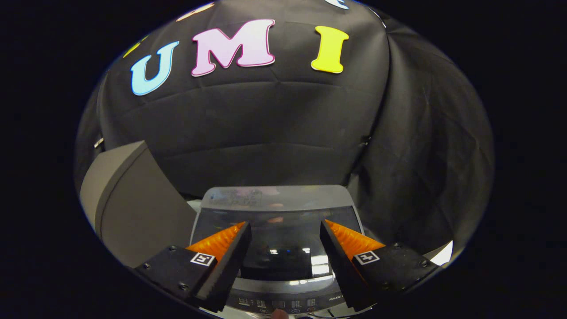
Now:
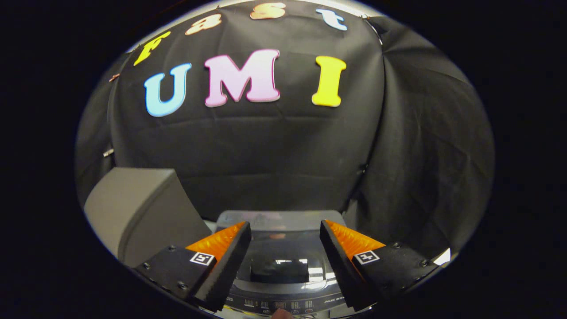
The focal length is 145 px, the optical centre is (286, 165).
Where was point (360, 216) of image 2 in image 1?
[361, 193]
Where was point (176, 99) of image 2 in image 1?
[161, 74]
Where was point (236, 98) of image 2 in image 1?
[226, 65]
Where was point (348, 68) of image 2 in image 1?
[350, 39]
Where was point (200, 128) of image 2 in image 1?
[187, 100]
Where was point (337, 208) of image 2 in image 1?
[338, 183]
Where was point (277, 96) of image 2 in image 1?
[272, 61]
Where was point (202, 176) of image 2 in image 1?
[191, 151]
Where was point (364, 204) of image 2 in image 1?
[366, 180]
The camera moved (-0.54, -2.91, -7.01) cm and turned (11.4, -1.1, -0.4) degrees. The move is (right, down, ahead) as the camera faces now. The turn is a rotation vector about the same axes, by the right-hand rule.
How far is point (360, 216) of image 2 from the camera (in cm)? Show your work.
In image 1: (361, 193)
Lens distortion: too large to triangulate
Depth: about 89.8 cm
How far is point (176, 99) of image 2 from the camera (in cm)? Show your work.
In image 1: (161, 74)
Lens distortion: too large to triangulate
Depth: about 49.4 cm
